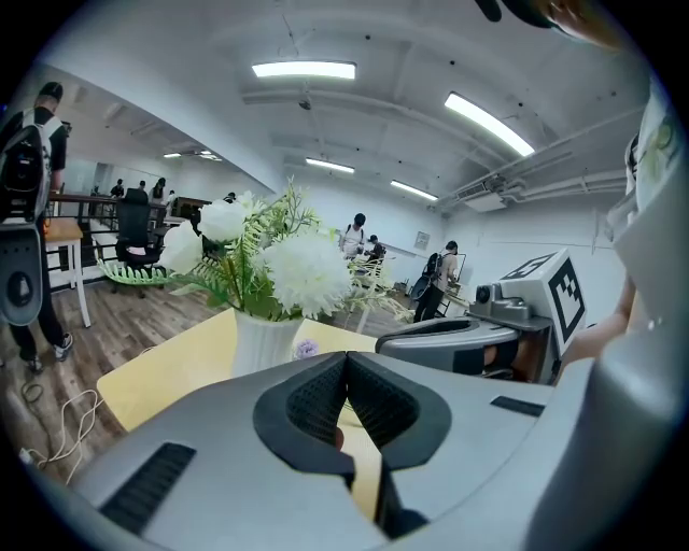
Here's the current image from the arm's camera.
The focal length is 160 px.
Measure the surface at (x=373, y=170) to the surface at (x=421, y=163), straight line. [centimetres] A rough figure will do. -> 158
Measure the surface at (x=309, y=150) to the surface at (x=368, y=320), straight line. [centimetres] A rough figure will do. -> 505
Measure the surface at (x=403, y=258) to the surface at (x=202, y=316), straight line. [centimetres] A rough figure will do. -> 575
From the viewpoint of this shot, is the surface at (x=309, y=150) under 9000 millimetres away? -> Yes.
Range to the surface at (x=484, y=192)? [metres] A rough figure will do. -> 2.72
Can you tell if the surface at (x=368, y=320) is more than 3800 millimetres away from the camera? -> No.
